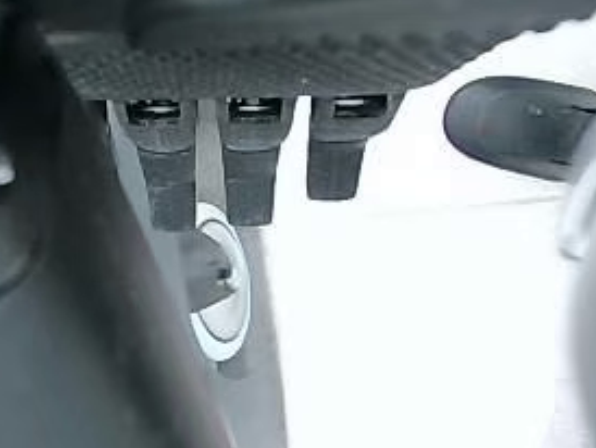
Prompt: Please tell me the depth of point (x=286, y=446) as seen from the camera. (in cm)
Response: I'd say 66.8 centimetres.

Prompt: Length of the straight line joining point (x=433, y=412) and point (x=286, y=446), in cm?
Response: I'd say 15.2 centimetres.

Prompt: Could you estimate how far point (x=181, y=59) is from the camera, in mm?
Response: Estimated at 80 millimetres.

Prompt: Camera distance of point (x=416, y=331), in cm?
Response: 62.3 centimetres or so.

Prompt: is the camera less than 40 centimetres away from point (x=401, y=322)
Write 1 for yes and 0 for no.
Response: 0

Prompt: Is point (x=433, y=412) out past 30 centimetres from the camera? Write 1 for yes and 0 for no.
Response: 1

